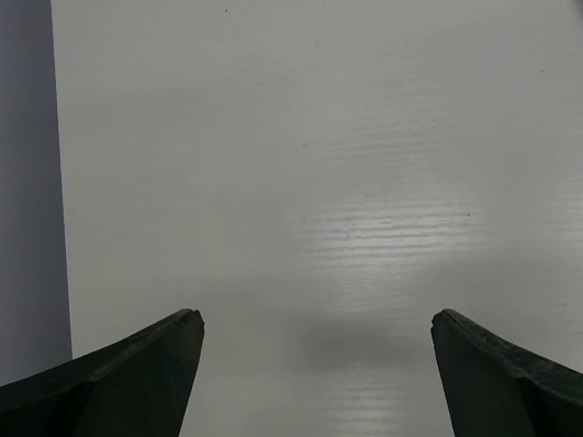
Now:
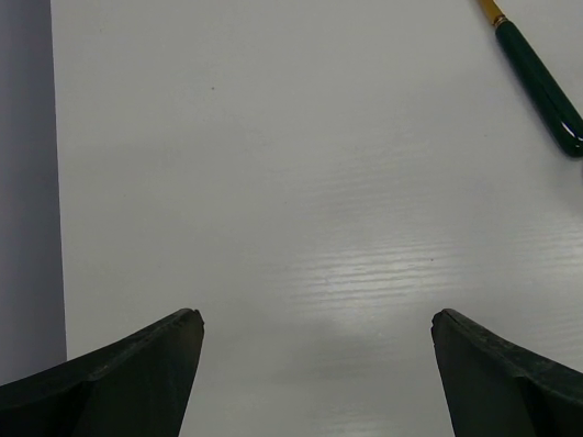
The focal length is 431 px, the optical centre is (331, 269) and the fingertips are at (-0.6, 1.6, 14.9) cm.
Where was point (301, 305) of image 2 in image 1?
[318, 261]
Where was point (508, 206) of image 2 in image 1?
[563, 156]
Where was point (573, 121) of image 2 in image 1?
out of view
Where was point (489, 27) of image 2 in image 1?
out of view
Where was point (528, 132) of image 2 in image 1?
out of view
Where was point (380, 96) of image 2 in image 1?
[418, 22]
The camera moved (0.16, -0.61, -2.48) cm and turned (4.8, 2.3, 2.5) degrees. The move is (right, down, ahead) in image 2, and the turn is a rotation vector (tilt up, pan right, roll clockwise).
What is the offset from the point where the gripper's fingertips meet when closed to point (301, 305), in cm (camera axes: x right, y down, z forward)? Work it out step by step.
Match in image 1: (318, 261)
Lens distortion: small
Corrected for the turn = (318, 261) rotated by (-4.8, -2.3, -2.5) degrees = (301, 298)
Shift in y = 298 − 305 = -7 px, too small to triangulate
Estimated depth ≈ 24.7 cm
Right of the camera = (x − centre x) × depth / focal length = (301 − 331) × 24.7 / 431 = -1.7 cm
Down from the camera = (y − centre y) × depth / focal length = (305 − 269) × 24.7 / 431 = 2.1 cm
From the fingertips = (right, down, depth) − fingertips = (-1.7, 2.1, 24.7) − (-0.6, 1.6, 14.9) = (-1.1, 0.5, 9.8) cm
Would closing now pinch that exact spot? no
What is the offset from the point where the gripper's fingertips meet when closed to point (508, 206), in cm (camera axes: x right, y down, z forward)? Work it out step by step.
Match in image 1: (563, 156)
Lens distortion: small
Corrected for the turn = (563, 156) rotated by (-4.8, -2.3, -2.5) degrees = (533, 187)
Shift in x = 533 − 508 = 25 px
Pixels from centre = 533 − 331 = 202 px
Depth = (focal length × move right − pixels from centre × move ahead) / shift = (431 × 0.16 − 202 × (-2.48)) / 25 = (68.96 − (-500.96)) / 25 = 569.92 / 25 = 22.8 cm
Right of the camera = (x − centre x) × depth / focal length = (508 − 331) × 22.8 / 431 = 9.4 cm
Down from the camera = (y − centre y) × depth / focal length = (206 − 269) × 22.8 / 431 = -3.3 cm
From the fingertips = (right, down, depth) − fingertips = (9.4, -3.3, 22.8) − (-0.6, 1.6, 14.9) = (10.0, -4.9, 7.9) cm
Would closing now pinch that exact spot? no
